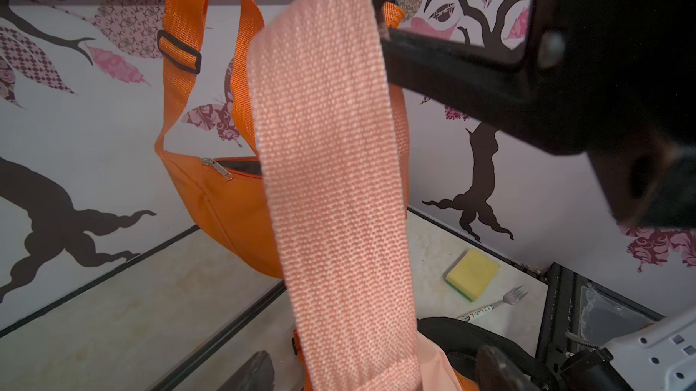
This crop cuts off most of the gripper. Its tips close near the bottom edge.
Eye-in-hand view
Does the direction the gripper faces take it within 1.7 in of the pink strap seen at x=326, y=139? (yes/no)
No
